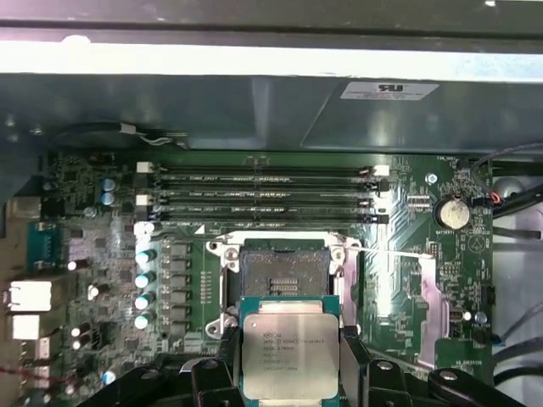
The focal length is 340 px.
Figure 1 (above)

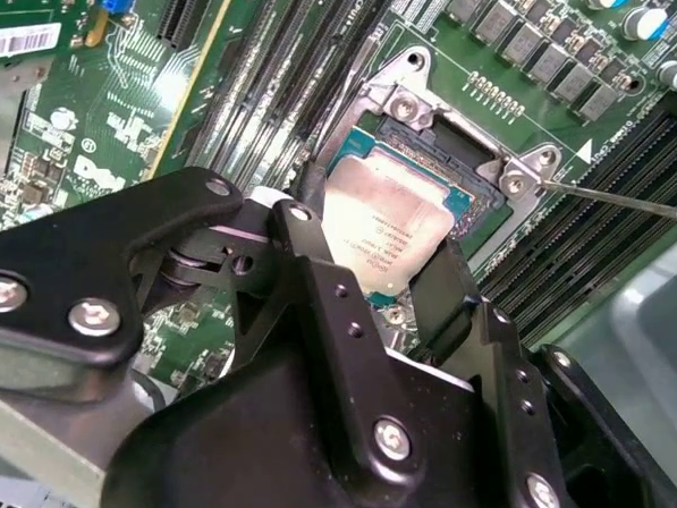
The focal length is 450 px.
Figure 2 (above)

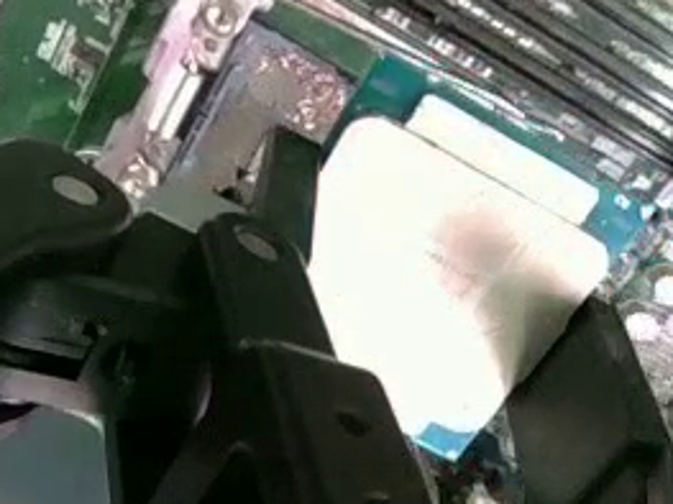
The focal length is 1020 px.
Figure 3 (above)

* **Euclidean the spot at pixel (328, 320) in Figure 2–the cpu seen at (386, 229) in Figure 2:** 7.4cm
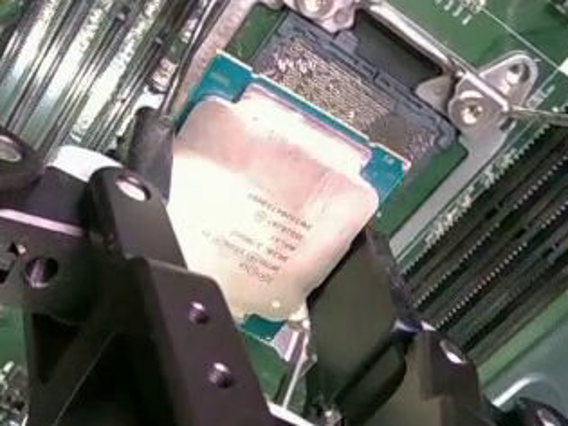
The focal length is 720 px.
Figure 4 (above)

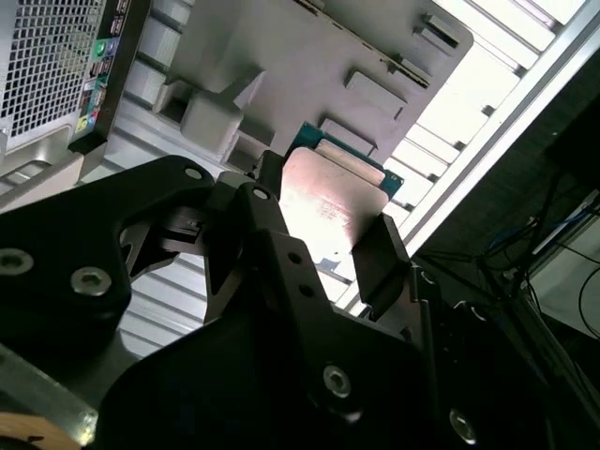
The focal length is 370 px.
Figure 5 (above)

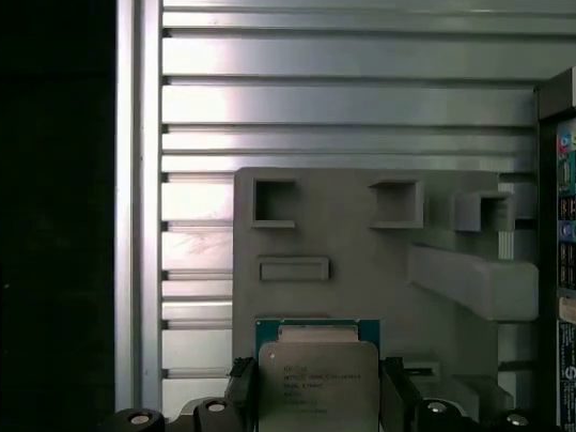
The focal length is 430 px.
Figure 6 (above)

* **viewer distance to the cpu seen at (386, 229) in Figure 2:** 14.9cm
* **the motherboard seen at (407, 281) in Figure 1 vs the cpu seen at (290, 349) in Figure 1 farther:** the motherboard
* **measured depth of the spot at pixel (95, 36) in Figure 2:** 13.7cm
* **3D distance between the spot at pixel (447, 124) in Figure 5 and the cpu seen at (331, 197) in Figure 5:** 25.6cm
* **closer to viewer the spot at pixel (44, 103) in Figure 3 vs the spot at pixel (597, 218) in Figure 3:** the spot at pixel (597, 218) in Figure 3
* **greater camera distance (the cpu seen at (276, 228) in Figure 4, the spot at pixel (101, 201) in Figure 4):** the cpu seen at (276, 228) in Figure 4
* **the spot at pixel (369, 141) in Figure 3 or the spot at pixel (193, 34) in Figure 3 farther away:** the spot at pixel (193, 34) in Figure 3
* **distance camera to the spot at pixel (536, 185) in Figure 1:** 24.5cm
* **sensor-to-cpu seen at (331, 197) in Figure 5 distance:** 14.7cm
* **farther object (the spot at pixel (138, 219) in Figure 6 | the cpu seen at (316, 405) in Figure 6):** the spot at pixel (138, 219) in Figure 6
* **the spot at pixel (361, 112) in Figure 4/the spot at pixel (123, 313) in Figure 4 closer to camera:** the spot at pixel (123, 313) in Figure 4
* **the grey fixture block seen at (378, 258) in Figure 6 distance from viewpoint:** 34.4cm
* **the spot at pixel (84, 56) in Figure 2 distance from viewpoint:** 14.8cm
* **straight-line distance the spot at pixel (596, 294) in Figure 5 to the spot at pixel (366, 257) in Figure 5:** 157.2cm
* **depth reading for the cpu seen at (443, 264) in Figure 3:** 14.9cm
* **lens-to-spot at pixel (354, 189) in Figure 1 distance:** 22.3cm
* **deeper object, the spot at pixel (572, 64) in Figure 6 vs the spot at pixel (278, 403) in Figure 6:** the spot at pixel (572, 64) in Figure 6
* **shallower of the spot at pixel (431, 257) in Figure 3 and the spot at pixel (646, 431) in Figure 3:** the spot at pixel (646, 431) in Figure 3
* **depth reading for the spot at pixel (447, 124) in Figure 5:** 35.2cm
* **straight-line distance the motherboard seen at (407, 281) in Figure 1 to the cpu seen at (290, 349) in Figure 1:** 11.5cm
